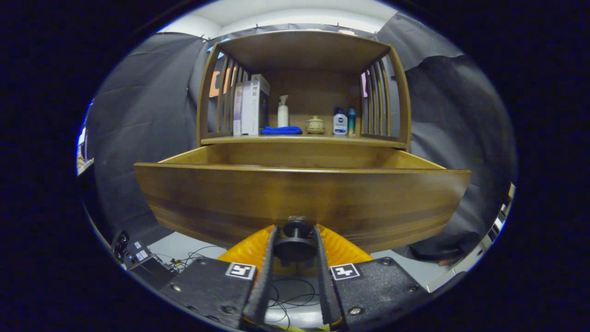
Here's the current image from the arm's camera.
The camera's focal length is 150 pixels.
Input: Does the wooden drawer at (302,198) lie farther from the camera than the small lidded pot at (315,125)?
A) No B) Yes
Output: A) No
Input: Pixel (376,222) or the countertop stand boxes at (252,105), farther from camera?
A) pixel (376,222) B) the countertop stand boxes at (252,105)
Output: B) the countertop stand boxes at (252,105)
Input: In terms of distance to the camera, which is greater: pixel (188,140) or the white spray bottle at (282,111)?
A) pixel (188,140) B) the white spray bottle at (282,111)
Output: A) pixel (188,140)
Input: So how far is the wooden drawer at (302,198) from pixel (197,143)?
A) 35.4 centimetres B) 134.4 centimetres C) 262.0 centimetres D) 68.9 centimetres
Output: A) 35.4 centimetres
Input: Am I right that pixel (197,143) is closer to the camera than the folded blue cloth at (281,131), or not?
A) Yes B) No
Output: A) Yes
